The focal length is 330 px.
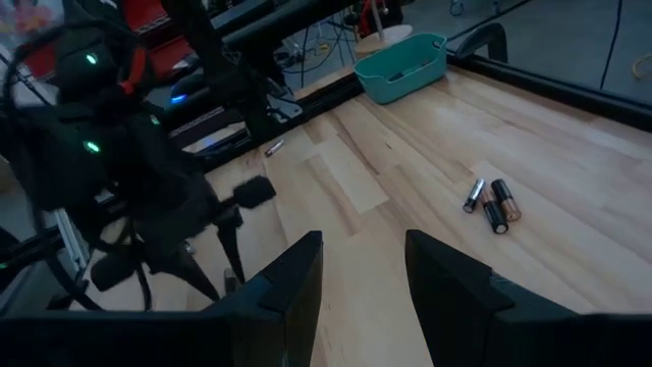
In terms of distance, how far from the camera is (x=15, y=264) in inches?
24.61

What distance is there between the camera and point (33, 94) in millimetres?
2180

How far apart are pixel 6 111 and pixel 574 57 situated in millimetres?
2512

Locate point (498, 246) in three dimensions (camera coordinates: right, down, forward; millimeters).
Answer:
(154, 55, 299)

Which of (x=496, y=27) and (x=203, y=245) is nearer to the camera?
(x=203, y=245)

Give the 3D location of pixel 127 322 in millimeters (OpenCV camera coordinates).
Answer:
(-22, 15, 36)

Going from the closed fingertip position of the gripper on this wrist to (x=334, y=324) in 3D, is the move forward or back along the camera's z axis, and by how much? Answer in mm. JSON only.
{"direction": "forward", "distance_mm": 191}

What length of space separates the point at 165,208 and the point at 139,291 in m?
0.243

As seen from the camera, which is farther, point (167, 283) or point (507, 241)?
point (167, 283)

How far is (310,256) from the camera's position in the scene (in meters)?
0.085

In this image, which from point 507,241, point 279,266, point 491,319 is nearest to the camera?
point 491,319

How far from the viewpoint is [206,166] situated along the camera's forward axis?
24.91 inches

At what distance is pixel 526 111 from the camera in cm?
42.8

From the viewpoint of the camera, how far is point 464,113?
1.561ft

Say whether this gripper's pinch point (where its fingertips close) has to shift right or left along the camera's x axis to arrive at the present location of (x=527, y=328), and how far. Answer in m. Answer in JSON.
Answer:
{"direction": "right", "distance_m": 0.019}

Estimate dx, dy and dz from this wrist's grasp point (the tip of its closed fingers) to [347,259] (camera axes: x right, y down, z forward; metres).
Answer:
(0.010, 0.060, 0.242)

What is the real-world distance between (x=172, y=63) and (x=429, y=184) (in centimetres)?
241.8

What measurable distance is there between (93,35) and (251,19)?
26.78 inches

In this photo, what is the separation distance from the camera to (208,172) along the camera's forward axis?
63.7cm

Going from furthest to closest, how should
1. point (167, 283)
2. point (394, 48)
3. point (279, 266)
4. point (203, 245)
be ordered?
point (394, 48) > point (203, 245) > point (167, 283) > point (279, 266)

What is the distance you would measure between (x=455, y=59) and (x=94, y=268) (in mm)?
595

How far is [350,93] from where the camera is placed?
650 millimetres

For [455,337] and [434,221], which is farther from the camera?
[434,221]

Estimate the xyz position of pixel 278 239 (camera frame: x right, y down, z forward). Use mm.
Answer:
(-63, 67, 417)

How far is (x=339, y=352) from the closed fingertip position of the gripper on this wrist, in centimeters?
20.9

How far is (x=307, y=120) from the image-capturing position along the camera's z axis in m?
0.648

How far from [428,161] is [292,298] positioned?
0.388 meters
